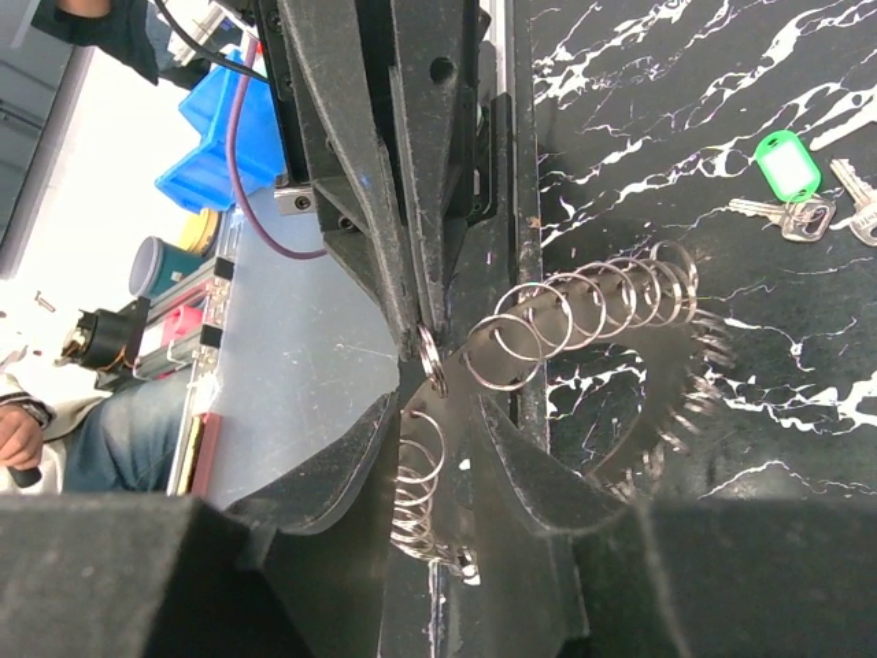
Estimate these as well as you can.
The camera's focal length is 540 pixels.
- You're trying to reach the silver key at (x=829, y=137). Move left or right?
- Right
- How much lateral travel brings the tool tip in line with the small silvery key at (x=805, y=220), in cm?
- Right 19.5 centimeters
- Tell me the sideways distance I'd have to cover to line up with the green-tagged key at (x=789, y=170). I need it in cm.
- Right 19.5 centimeters
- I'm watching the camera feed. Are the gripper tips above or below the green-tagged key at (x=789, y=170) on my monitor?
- Below
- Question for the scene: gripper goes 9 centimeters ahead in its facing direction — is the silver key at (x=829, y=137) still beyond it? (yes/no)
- Yes
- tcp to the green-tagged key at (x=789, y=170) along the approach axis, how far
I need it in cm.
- About 17.8 centimeters
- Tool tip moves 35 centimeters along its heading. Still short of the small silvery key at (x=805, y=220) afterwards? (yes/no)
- No
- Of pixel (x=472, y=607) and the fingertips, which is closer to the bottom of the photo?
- Pixel (x=472, y=607)
